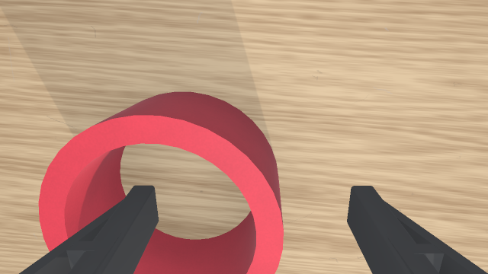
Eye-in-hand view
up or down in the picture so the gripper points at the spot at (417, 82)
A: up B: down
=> A: up
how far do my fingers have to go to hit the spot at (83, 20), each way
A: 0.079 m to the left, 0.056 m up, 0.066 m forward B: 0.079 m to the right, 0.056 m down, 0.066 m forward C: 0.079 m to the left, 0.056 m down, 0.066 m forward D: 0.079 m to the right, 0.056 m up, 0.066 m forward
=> A: 0.079 m to the left, 0.056 m up, 0.066 m forward
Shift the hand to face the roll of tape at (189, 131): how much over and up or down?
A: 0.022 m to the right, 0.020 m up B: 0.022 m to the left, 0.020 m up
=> B: 0.022 m to the left, 0.020 m up
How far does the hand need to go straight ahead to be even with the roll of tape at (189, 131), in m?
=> 0.014 m
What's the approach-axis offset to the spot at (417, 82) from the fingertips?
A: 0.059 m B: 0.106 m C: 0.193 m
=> A: 0.059 m
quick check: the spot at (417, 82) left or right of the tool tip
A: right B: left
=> A: right
